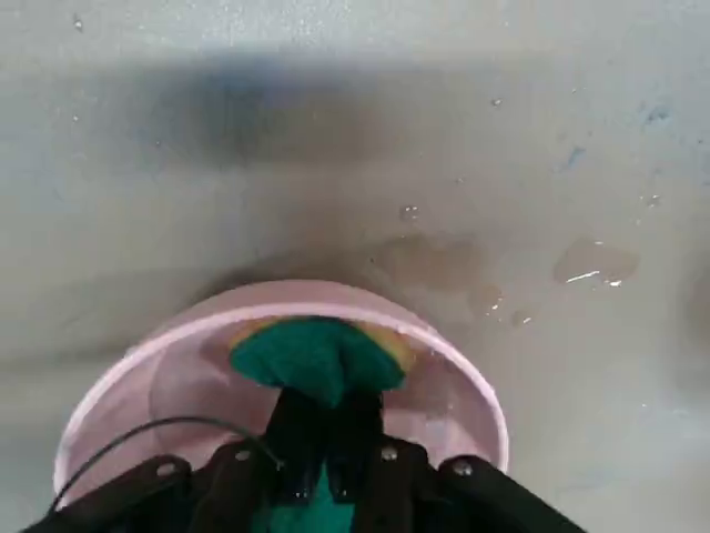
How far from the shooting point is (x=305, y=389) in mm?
136

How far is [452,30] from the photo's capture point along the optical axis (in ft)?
0.445

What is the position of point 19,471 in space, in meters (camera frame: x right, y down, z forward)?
(-0.145, 0.086, 0.182)

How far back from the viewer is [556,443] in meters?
0.220

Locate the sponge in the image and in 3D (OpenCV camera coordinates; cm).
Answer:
[320,353], at (-1.2, 2.6, 13.8)

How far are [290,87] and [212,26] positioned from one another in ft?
0.091

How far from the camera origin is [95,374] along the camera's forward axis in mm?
169

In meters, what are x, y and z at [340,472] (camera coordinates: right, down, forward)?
(-0.005, 0.052, 0.110)

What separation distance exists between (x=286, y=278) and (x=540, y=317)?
0.110 m

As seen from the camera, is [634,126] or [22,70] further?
[634,126]

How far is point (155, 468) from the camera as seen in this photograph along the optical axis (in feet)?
0.316

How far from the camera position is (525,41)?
0.458 ft

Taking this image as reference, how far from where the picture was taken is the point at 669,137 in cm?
16.0

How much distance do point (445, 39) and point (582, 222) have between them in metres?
0.089

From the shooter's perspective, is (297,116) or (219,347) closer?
(297,116)

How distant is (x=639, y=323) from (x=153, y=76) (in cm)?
21.9

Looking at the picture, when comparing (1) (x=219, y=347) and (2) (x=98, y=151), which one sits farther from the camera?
(1) (x=219, y=347)

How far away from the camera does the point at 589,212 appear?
0.168m

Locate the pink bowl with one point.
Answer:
(473, 383)
